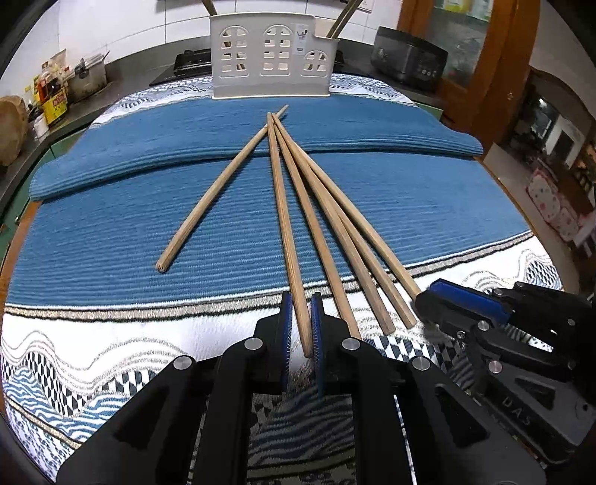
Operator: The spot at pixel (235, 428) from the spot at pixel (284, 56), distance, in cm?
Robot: 37.6 centimetres
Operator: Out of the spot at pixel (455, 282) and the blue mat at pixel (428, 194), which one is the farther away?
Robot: the blue mat at pixel (428, 194)
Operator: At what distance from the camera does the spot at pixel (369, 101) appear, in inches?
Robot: 13.4 inches
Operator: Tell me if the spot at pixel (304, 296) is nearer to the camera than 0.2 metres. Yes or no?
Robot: yes
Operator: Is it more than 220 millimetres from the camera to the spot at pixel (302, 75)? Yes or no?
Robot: yes
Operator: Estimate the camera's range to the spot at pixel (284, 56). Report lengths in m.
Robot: 0.252 metres
